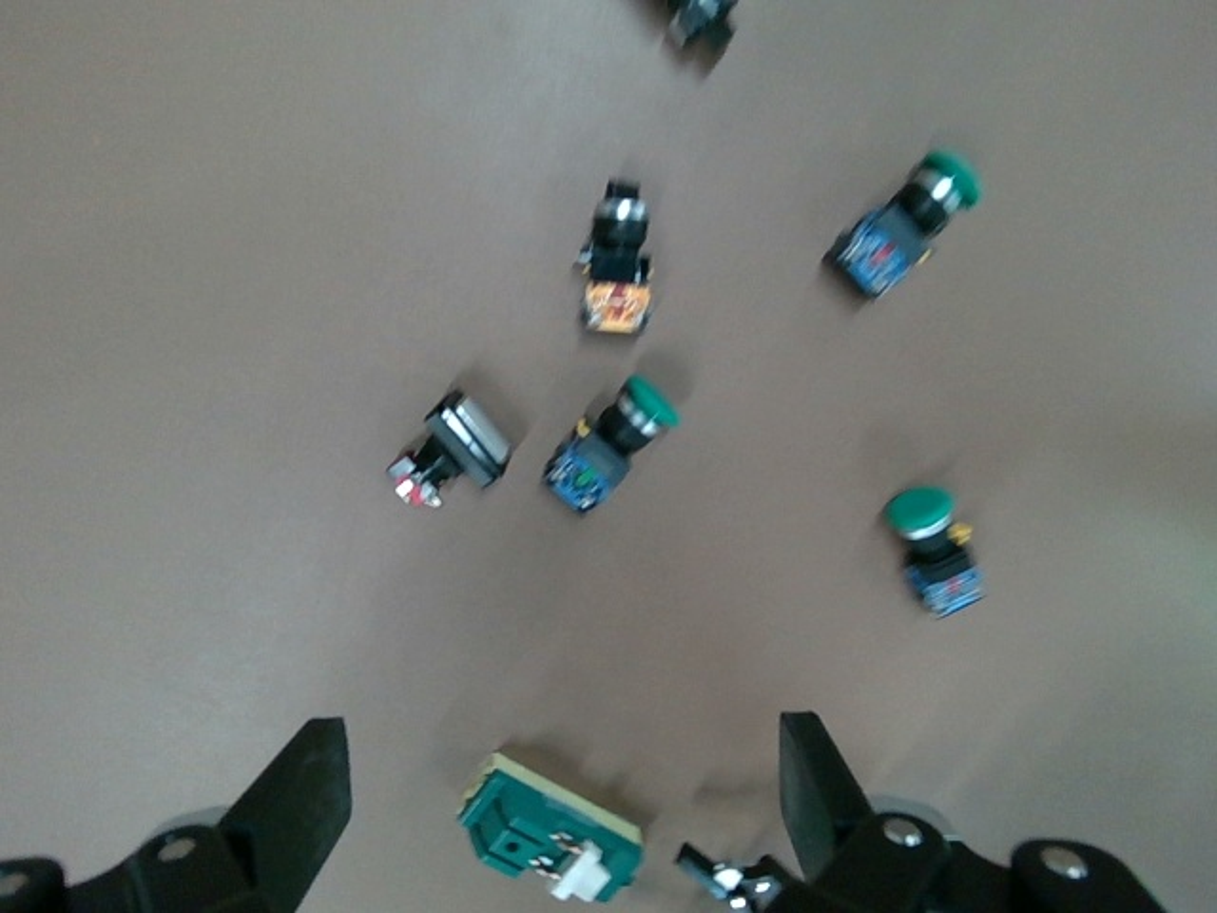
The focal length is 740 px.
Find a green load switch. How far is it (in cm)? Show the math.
Location: (525, 822)
Opposite edges: (465, 793), (629, 882)
Size in pixels = sqrt((629 - 465)**2 + (882 - 793)**2) = 187 px
Physical size ~ 12.3 cm
Depth = focal length * physical size / size in pixels = 740 * 12.3 / 187 = 48.7 cm
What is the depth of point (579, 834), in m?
0.47
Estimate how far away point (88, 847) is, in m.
0.47
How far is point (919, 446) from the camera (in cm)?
45.3
